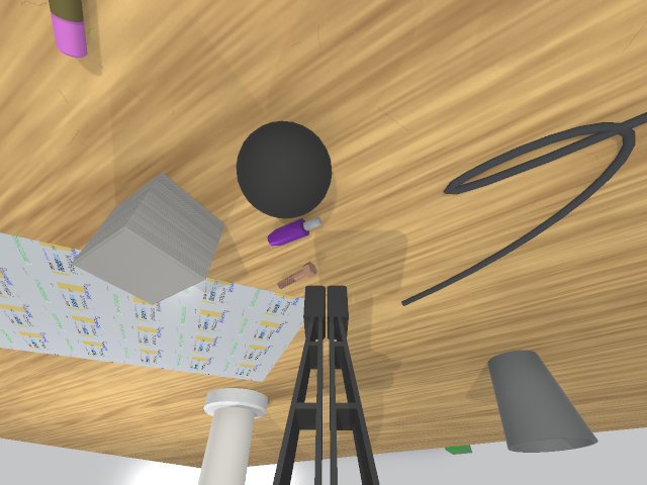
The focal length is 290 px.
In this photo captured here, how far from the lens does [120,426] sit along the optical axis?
0.570 m

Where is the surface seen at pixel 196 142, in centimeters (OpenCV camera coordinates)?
(-6.4, -5.0, 14.6)

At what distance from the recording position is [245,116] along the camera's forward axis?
5.37 inches

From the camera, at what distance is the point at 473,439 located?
65.8cm

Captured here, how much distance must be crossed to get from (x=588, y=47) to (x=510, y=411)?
12.40 inches

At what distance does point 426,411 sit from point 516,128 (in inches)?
19.75

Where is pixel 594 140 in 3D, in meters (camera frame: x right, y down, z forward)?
(0.131, -0.049, 0.141)

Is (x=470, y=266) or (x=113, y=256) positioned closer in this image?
(x=113, y=256)

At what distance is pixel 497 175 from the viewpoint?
15.6 cm

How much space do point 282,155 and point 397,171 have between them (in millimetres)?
72

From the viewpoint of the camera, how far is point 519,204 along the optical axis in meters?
0.174

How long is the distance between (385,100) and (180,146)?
0.337 ft

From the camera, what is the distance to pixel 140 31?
0.113 m

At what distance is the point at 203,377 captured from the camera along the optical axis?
0.378 m

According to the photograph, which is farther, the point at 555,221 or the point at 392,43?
the point at 555,221

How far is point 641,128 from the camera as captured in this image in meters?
0.141

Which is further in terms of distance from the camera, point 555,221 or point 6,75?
point 555,221

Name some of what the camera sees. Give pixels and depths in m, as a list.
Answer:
- bolt [305, 270]: 0.207 m
- ball [283, 170]: 0.112 m
- cup [535, 406]: 0.279 m
- plug [292, 231]: 0.176 m
- block [154, 243]: 0.136 m
